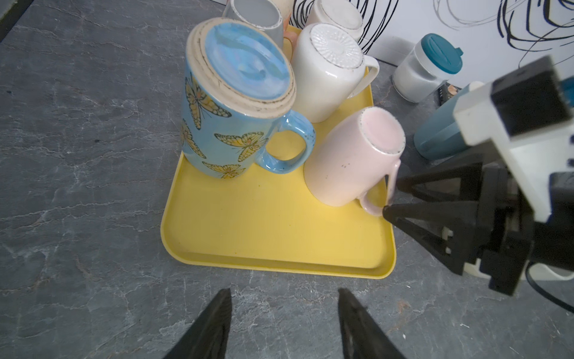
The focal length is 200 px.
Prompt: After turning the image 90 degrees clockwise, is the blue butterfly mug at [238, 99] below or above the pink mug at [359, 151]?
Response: Above

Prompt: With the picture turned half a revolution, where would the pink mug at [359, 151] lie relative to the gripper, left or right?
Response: Left

